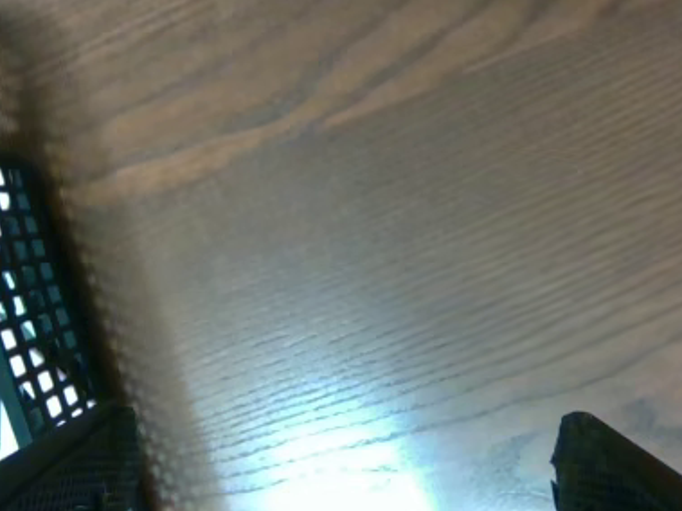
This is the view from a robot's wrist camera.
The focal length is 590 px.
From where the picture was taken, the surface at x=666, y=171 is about 10.8 in away.
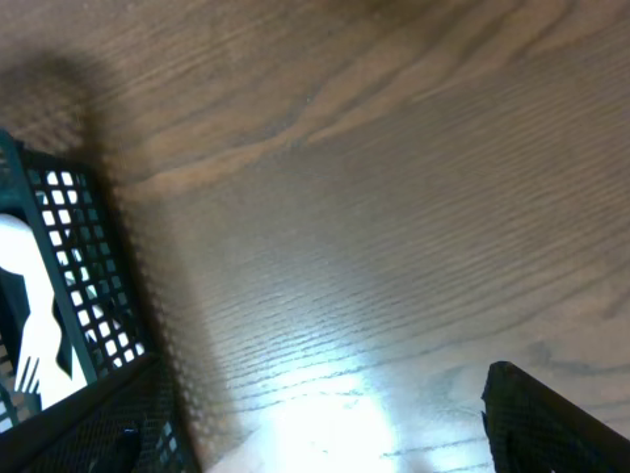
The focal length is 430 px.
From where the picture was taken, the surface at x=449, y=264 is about 11.3 in away.
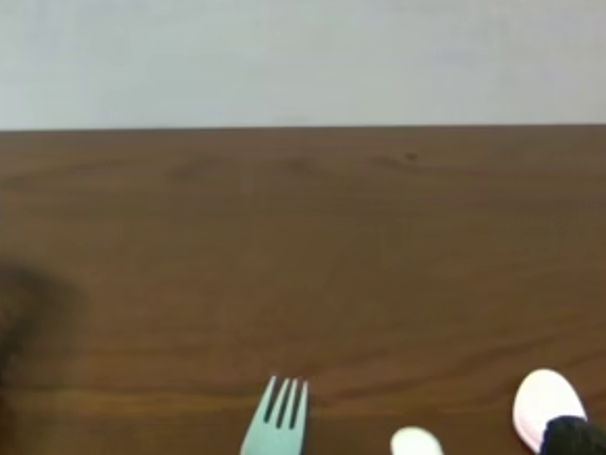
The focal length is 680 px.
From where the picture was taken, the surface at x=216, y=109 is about 23.1 in away.
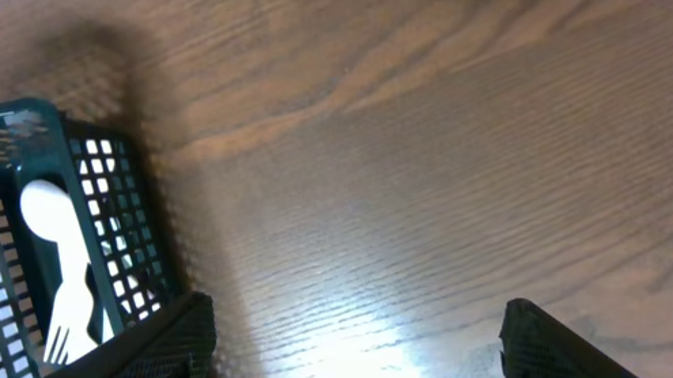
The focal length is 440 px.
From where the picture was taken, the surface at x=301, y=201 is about 12.3 in away.
